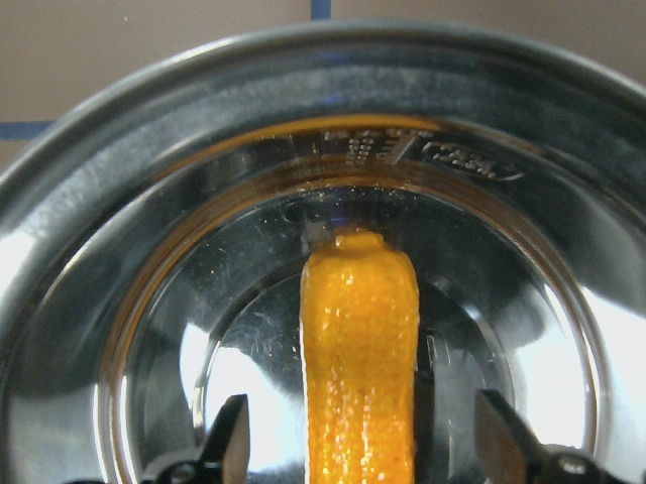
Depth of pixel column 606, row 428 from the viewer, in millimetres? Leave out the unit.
176

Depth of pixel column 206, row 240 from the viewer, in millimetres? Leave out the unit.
183

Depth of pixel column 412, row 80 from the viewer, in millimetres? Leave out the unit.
115

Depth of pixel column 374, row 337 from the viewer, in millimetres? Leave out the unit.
147

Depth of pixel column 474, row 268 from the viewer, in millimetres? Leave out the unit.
192

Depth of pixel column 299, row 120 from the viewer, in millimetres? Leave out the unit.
119

